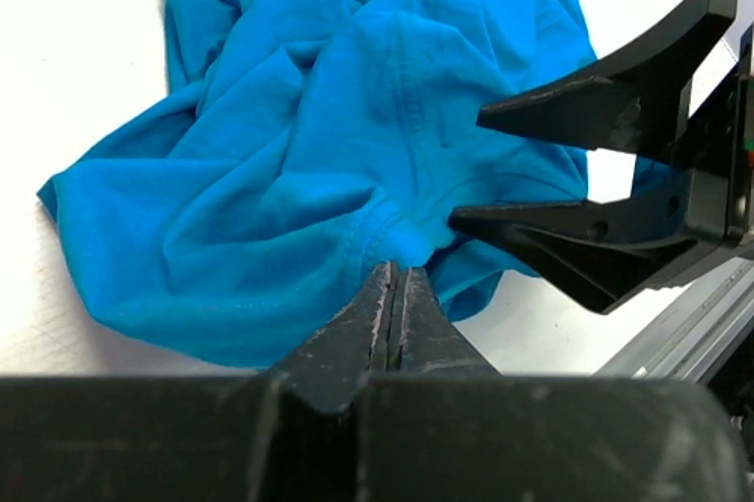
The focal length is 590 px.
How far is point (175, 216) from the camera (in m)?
0.275
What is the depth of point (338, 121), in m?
0.301
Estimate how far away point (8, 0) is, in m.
0.300
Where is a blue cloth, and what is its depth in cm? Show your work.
Position in the image: (346, 29)
Endpoints: (141, 115), (584, 158)
Apparent span = √((584 − 141)² + (158 − 115)²) = 445 px
Physical span ≈ 23.0 cm
Depth = focal length × physical span ÷ apparent span = 590 × 23.0 ÷ 445 = 30.5 cm
